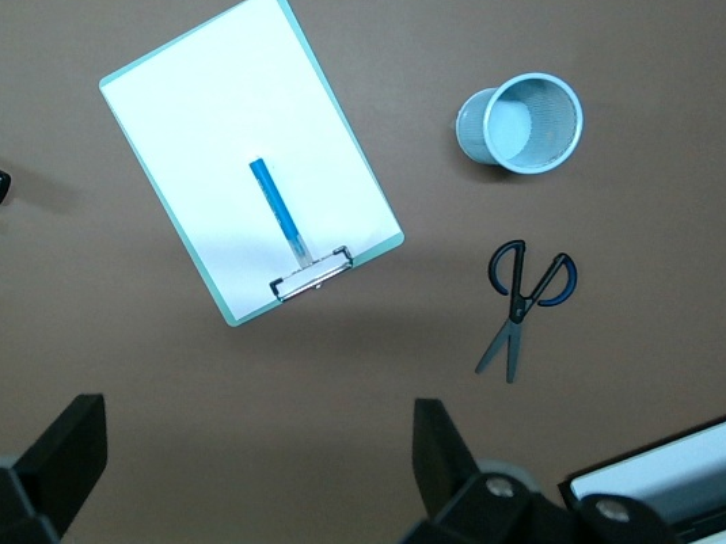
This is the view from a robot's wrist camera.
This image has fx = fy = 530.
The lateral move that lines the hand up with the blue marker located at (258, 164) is 1.1 inches left.
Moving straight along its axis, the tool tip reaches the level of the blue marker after 16.1 inches.
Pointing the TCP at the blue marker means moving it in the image up.
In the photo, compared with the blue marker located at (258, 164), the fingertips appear lower.
